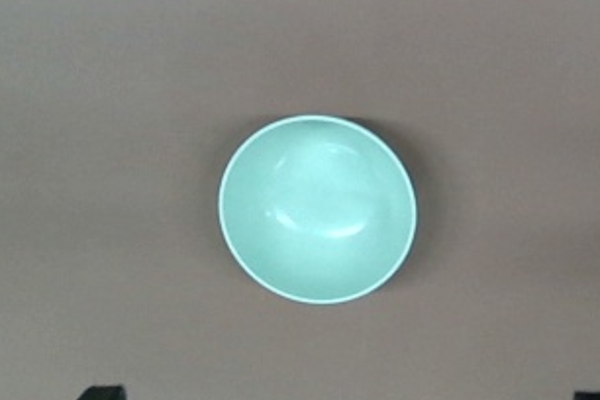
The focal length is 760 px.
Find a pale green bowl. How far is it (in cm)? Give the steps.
Position in the image: (316, 199)
Opposite edges: (220, 209), (416, 209)
Size in the image = 416 - 220 = 196 px
Actual size ~ 13.9 cm
Distance from the camera = focal length * actual size / size in the image = 760 * 13.9 / 196 = 53.9 cm
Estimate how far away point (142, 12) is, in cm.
54.6
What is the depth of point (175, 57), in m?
0.553
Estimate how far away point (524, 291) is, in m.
0.580
